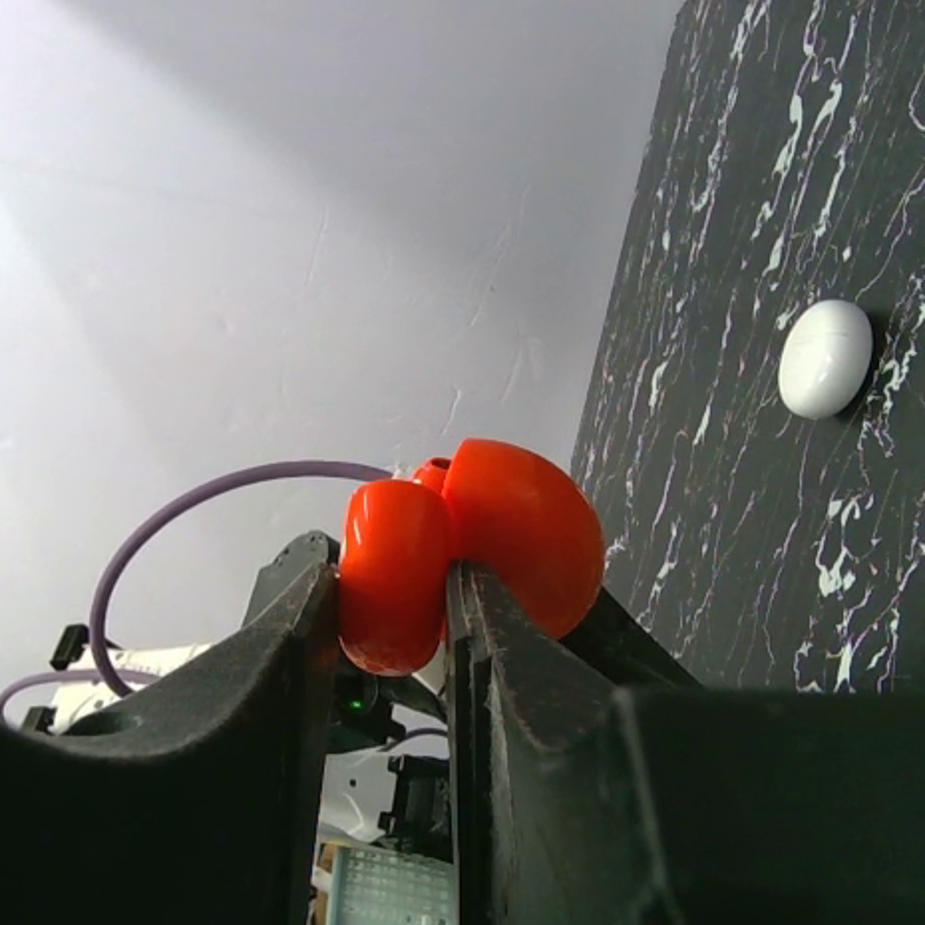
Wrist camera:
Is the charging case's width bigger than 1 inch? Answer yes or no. Yes.
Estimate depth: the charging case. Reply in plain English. Along the camera's viewing axis, the charging case is 12.2 inches out.
